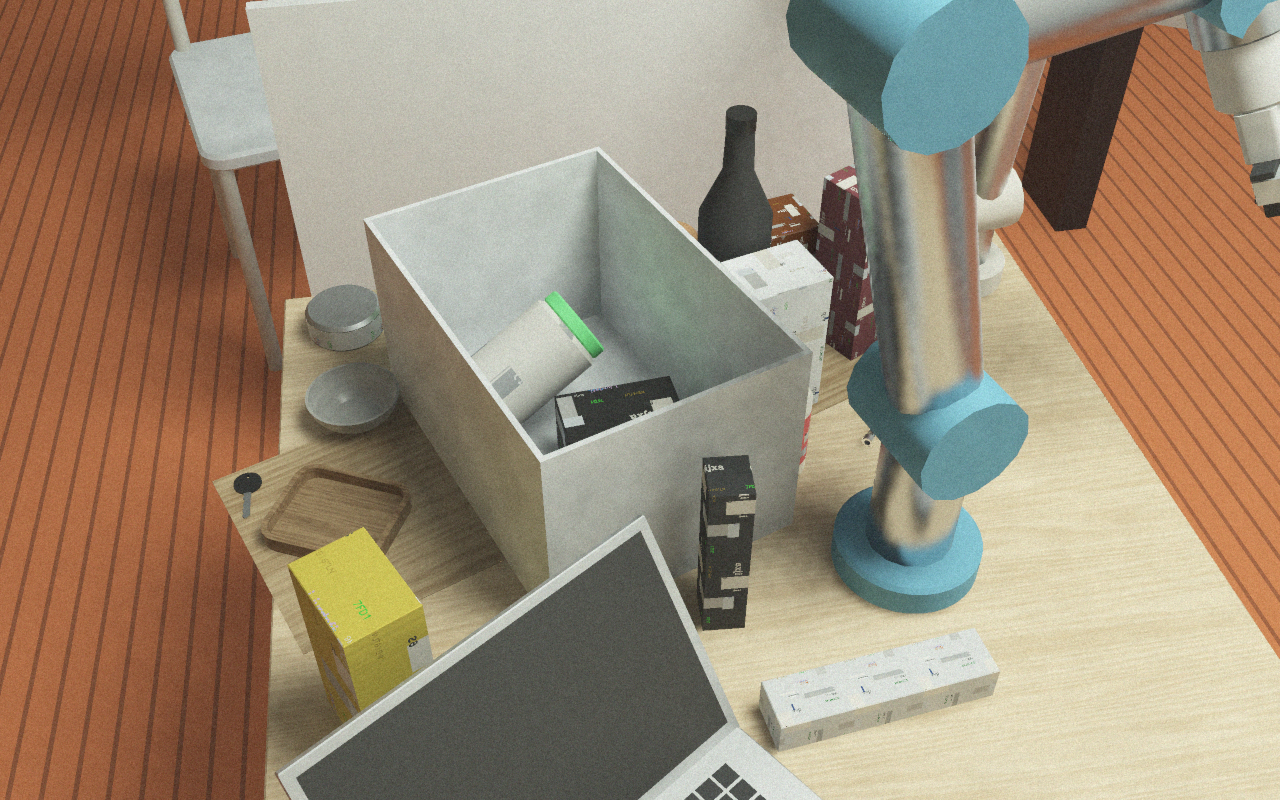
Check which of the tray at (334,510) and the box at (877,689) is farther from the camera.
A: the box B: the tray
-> B
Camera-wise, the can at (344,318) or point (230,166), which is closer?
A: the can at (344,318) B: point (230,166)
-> A
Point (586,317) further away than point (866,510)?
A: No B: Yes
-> B
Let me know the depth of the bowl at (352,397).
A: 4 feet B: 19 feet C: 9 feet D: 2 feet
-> A
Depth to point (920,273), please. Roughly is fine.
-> 3 feet.
